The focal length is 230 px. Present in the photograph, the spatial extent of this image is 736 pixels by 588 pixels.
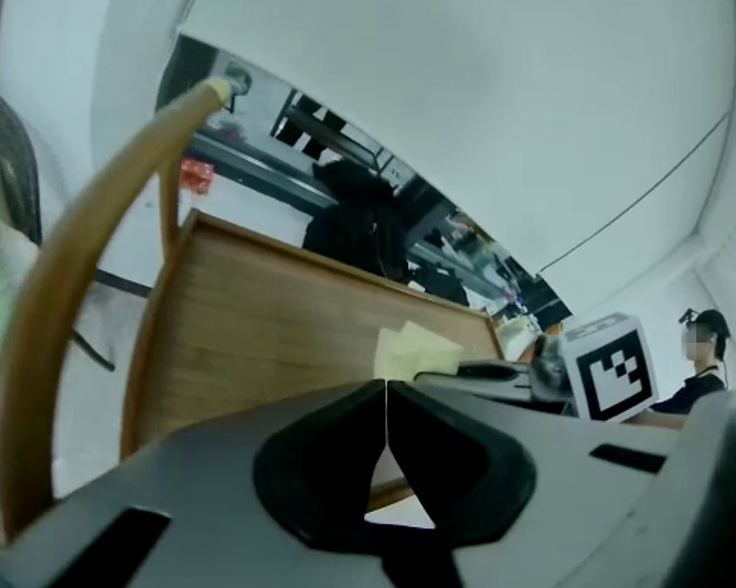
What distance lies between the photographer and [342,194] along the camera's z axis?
866mm

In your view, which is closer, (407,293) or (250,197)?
(407,293)

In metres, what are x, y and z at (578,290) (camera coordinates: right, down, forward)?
(1.605, 0.005, 1.377)

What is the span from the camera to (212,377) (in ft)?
0.597

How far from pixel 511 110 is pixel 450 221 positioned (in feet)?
3.404

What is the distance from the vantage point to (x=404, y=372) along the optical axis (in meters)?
0.210

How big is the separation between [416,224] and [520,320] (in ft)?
3.161

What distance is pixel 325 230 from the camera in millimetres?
688

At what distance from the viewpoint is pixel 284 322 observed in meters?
0.250

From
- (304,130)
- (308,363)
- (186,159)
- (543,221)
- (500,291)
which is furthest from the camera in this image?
(500,291)

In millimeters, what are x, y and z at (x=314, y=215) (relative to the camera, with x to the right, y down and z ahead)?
(-185, -267, 749)

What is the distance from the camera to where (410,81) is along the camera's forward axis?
0.387 meters

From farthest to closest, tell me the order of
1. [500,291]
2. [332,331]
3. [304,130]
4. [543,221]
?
[500,291], [304,130], [543,221], [332,331]

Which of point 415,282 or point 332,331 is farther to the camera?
point 415,282

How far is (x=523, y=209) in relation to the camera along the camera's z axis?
729 millimetres

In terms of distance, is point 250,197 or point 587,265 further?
point 587,265

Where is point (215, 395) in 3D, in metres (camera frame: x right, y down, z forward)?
(-0.134, 0.091, 0.177)

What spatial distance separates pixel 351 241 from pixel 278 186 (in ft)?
1.020

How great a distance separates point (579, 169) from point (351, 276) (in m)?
0.933

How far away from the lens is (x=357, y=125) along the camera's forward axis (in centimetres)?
46.9

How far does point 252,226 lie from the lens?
60.8 cm

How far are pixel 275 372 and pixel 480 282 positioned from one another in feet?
4.855

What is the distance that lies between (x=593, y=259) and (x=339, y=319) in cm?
165.6
